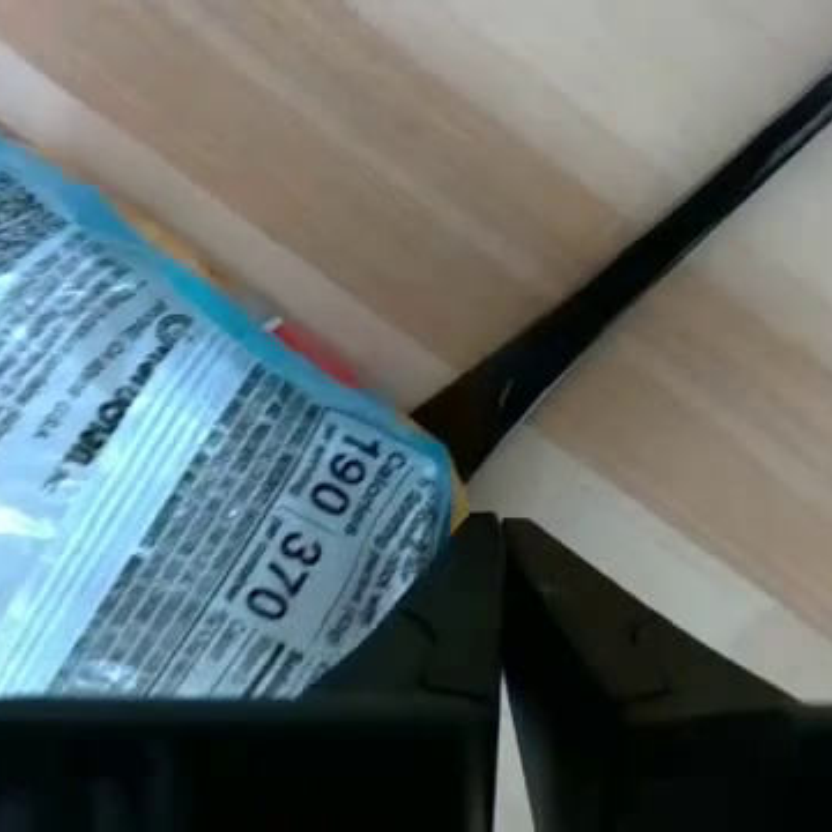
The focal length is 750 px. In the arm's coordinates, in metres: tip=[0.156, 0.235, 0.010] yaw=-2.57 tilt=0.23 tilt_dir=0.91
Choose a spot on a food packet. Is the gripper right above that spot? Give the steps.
Food packet: at (132, 516)
Spot straight below the gripper: (521, 474)
Gap right in the picture: about -0.047 m
Gap up in the picture: about 0.010 m, after correcting for the viewing angle (in raw pixels, the point is below the landing spot)
Picture right, in the arm's axes = (cos(yaw), sin(yaw)) = (cos(-2.57), sin(-2.57)) = (-0.841, -0.541)
Picture up, in the arm's axes = (-sin(yaw), cos(yaw)) = (0.541, -0.841)
Move = gap right * picture right + gap up * picture up = -0.047 * (-0.841, -0.541) + 0.010 * (0.541, -0.841) = (0.045, 0.017) m
Goal = tip + move = (0.156, 0.235) + (0.045, 0.017) = (0.201, 0.252) m
Length of the move = sqrt(0.045^2 + 0.017^2) = 0.048 m
Lined up (within 0.02 m)? 0.048 >= 0.02, so no
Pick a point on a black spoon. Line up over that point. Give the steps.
Black spoon: at (491, 396)
Spot straight below the gripper: (521, 474)
Gap right in the picture: about -0.006 m
Gap up in the picture: about 0.015 m
Picture right, in the arm's axes = (cos(yaw), sin(yaw)) = (cos(-2.57), sin(-2.57)) = (-0.841, -0.541)
Picture up, in the arm's axes = (-sin(yaw), cos(yaw)) = (0.541, -0.841)
Move = gap right * picture right + gap up * picture up = -0.006 * (-0.841, -0.541) + 0.015 * (0.541, -0.841) = (0.013, -0.009) m
Goal = tip + move = (0.156, 0.235) + (0.013, -0.009) = (0.169, 0.226) m
Length of the move = sqrt(0.013^2 + (-0.009)^2) = 0.016 m
Lined up before moving (within 0.02 m)? 0.016 < 0.02, so yes
